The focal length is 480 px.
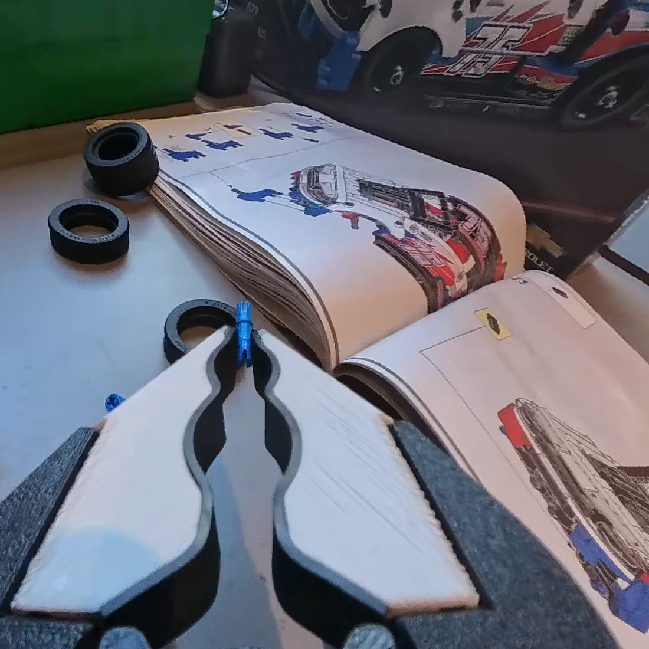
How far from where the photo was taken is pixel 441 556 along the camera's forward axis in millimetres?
71

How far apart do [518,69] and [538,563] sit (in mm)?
351

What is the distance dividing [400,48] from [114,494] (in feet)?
1.336

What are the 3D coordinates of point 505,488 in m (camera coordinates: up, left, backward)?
(-0.070, -0.072, -0.204)

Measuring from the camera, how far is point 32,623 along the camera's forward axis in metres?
0.052

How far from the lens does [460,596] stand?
0.213 ft

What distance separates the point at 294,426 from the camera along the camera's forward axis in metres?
0.095

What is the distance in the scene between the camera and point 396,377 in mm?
215

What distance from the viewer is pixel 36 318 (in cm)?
21.3

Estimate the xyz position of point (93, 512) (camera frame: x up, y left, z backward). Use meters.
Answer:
(-0.030, 0.037, -0.068)

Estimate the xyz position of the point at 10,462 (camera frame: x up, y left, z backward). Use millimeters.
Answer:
(-54, 122, -161)

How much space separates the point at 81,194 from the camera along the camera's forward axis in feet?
0.957

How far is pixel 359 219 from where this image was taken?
28.8 cm

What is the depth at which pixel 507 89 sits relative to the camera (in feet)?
1.175
